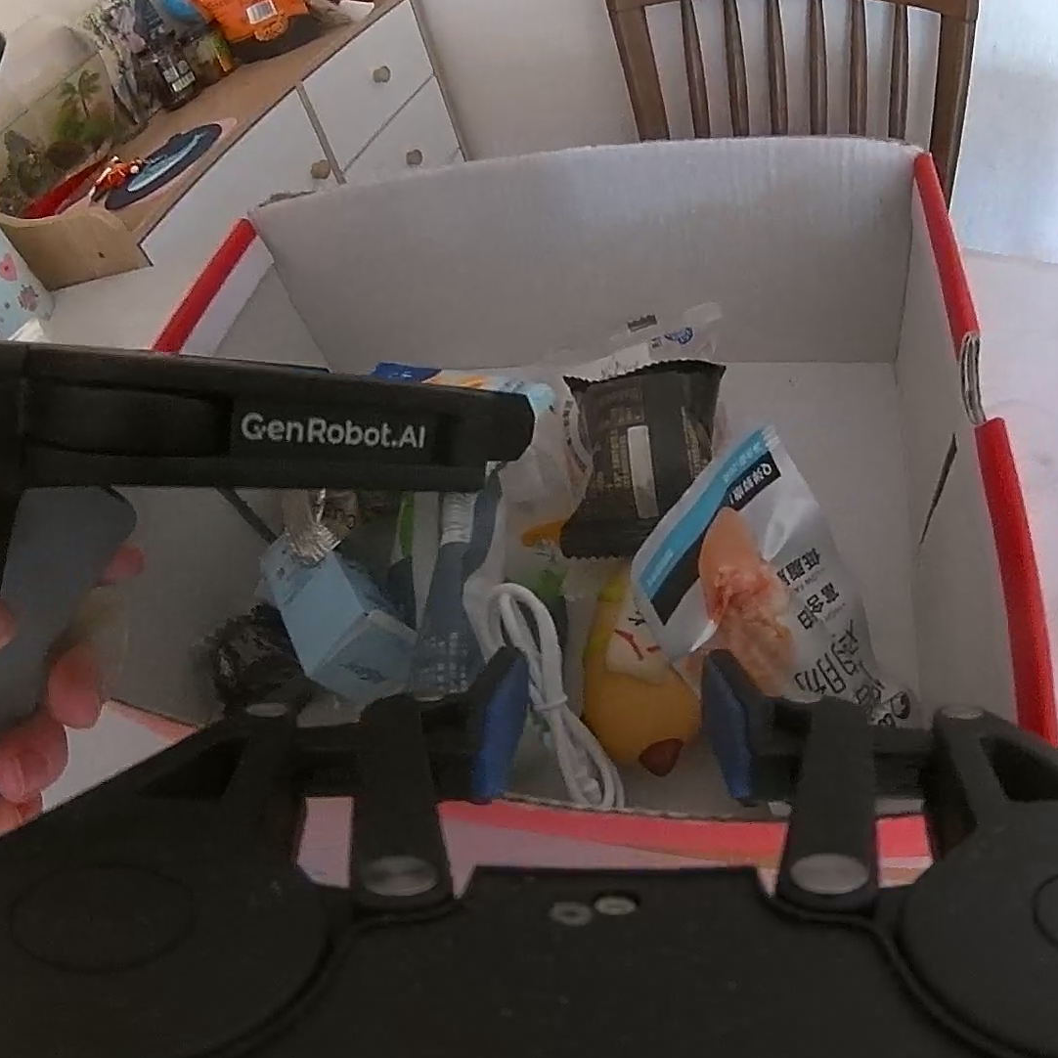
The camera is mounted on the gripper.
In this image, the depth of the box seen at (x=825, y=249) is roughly twenty-five centimetres.
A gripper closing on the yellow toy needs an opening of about three centimetres.
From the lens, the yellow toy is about nineteen centimetres away.
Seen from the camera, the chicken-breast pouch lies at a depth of nineteen centimetres.
